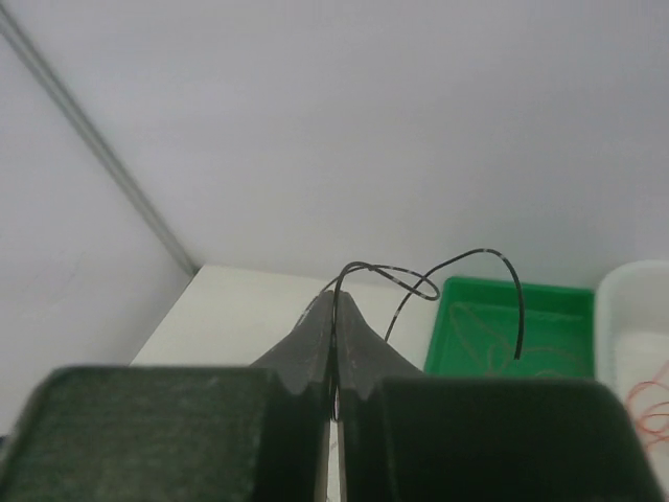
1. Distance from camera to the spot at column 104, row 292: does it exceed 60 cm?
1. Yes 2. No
1
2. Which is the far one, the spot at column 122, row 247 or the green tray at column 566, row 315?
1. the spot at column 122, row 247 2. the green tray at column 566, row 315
1
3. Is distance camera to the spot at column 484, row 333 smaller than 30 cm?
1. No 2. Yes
1
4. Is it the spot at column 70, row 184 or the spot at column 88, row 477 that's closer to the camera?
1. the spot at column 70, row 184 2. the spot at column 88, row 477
2
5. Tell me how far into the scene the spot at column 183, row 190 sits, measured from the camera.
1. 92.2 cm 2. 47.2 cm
1
